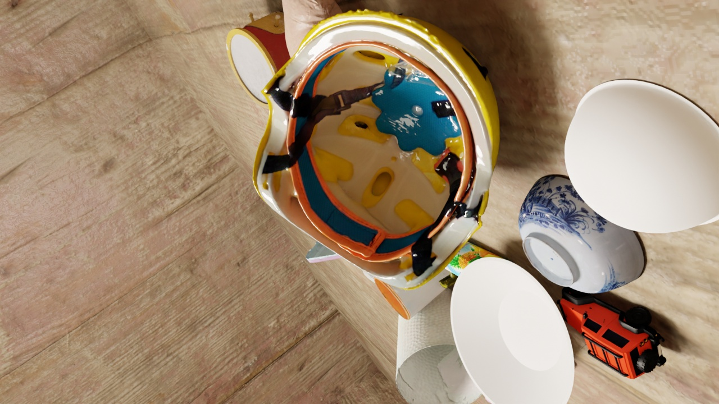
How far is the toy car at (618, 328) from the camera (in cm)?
46.2
